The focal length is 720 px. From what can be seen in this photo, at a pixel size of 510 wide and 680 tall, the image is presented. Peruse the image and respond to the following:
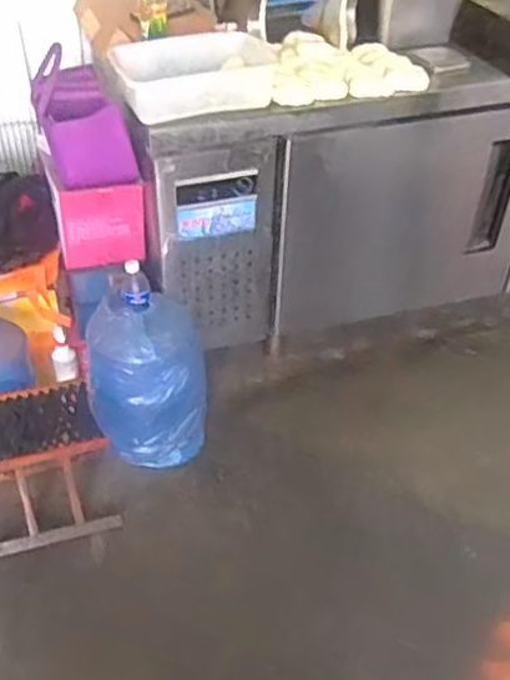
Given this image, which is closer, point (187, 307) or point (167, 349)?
point (167, 349)

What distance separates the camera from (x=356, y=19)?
197.0 cm

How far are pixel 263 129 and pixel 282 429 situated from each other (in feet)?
2.525

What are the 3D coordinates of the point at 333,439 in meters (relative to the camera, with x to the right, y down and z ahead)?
(0.214, 0.277, 1.964)

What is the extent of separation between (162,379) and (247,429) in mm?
345

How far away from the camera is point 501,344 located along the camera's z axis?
99.42 inches

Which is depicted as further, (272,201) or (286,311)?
(286,311)

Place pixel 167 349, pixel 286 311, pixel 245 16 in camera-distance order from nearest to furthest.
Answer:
pixel 167 349 → pixel 245 16 → pixel 286 311

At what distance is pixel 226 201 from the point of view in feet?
5.855

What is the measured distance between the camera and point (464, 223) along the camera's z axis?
2.113 m

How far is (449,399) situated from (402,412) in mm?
160

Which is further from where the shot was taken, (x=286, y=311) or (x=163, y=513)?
(x=286, y=311)

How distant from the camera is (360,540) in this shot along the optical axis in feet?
5.237

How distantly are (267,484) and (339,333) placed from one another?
60.3 centimetres

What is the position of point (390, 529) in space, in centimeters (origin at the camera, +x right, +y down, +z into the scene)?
(34.6, 48.5, 180.6)

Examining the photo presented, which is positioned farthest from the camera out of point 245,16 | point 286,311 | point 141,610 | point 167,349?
point 286,311

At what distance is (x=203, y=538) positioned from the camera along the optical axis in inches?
66.41

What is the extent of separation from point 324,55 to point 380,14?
248 mm

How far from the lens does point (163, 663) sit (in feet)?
4.764

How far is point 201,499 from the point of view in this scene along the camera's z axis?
1.794m

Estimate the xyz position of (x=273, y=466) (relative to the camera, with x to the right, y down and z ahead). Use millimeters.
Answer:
(50, 340, 1904)

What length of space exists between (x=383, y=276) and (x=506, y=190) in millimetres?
392

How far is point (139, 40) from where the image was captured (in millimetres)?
1815
